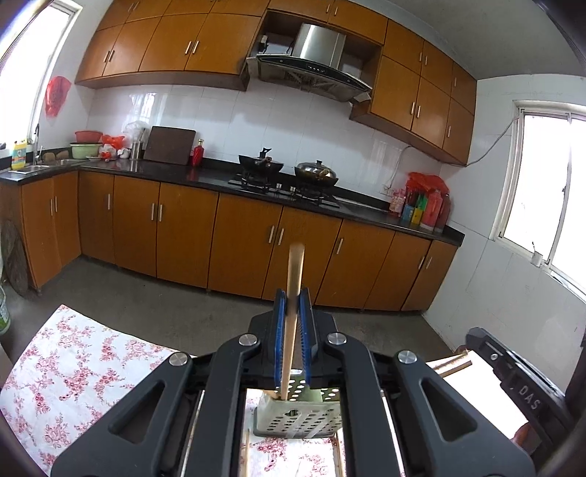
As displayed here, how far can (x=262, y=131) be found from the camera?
164.2cm

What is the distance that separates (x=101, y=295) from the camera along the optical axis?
3.398ft

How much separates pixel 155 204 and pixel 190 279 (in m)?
0.543

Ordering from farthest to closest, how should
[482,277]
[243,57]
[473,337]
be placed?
1. [482,277]
2. [243,57]
3. [473,337]

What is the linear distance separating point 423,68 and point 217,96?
171.4 centimetres

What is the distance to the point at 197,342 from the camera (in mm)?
1058

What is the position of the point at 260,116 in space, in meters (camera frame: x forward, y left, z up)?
(1.598, 0.248, 0.962)

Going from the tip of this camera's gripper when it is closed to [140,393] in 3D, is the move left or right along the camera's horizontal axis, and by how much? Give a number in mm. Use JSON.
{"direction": "left", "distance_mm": 44}

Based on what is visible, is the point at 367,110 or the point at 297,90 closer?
the point at 367,110

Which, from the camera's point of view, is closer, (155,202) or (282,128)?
(155,202)

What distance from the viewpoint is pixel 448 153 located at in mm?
1506

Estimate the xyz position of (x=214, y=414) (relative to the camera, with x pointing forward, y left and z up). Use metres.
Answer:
(0.042, 0.019, -0.044)

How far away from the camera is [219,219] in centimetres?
127.6

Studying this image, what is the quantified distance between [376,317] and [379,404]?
1.891m

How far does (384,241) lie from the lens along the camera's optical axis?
146.6cm

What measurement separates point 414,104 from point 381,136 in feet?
1.557

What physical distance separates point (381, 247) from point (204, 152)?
152.8cm

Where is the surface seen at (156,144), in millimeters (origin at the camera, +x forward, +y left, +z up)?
(1477, 1102, 761)

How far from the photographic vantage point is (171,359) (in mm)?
61

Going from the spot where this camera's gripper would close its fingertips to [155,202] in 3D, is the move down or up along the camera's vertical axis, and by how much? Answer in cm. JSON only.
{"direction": "up", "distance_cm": 25.3}

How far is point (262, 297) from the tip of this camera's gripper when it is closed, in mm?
1443

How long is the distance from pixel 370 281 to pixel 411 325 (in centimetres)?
65.3

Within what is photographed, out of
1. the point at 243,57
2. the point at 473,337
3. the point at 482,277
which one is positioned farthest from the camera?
the point at 482,277

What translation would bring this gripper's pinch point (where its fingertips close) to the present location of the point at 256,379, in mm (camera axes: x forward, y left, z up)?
(-68, 11, -11)

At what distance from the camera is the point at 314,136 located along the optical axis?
5.586 ft

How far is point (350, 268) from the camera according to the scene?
1.506 m
